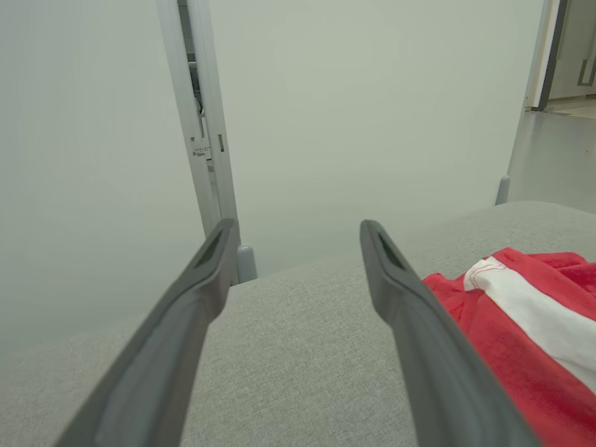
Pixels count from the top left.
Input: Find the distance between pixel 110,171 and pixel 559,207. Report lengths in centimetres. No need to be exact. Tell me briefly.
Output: Straight line: 81 centimetres.
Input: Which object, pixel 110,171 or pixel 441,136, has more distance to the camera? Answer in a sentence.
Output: It's pixel 441,136.
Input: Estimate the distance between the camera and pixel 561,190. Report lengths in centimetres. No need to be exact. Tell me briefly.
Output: Roughly 184 centimetres.
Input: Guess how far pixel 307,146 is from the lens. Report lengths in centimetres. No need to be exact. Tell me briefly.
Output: About 68 centimetres.
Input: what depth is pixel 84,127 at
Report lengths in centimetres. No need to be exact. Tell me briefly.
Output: Around 49 centimetres.
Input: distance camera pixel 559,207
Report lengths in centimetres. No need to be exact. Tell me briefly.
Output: Somewhere near 55 centimetres.
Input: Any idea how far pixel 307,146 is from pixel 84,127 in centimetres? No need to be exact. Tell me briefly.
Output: Straight line: 43 centimetres.
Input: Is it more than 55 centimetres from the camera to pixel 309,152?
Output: Yes.
